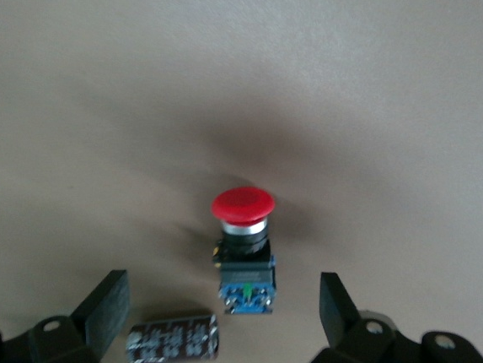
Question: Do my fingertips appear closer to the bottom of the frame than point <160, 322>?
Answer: No.

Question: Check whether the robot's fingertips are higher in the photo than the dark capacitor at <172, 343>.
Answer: Yes.

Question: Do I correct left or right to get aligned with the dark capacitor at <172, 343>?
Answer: Relative to the gripper, the dark capacitor at <172, 343> is on the left.

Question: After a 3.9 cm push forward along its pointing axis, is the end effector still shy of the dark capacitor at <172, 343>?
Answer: Yes.

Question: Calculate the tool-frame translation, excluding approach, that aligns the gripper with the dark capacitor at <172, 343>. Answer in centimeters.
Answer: To center the dark capacitor at <172, 343> on the tool axis, the gripper moves 4.3 cm left and 7.4 cm down.

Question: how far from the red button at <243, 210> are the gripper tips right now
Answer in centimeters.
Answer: Measured at the fingertips, my distance to the red button at <243, 210> is 4.4 cm.

